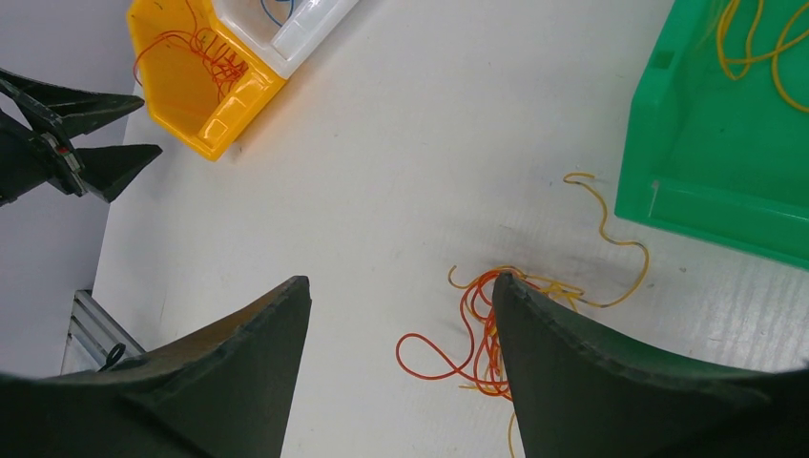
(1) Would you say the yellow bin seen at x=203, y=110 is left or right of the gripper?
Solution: Looks like left.
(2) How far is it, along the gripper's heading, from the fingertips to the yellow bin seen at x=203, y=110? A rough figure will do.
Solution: Still 283 mm.
